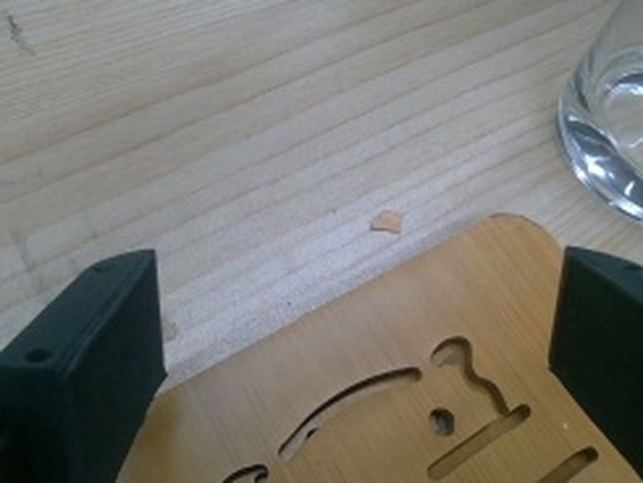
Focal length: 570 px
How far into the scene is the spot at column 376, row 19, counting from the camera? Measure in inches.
7 inches
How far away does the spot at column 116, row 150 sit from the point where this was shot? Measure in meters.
0.15 meters
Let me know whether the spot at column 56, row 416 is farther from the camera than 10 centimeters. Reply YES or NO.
NO
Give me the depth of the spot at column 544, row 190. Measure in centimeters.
17 centimeters
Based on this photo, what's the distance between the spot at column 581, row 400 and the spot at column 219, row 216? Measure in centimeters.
9 centimeters
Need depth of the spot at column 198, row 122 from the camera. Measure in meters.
0.16 meters
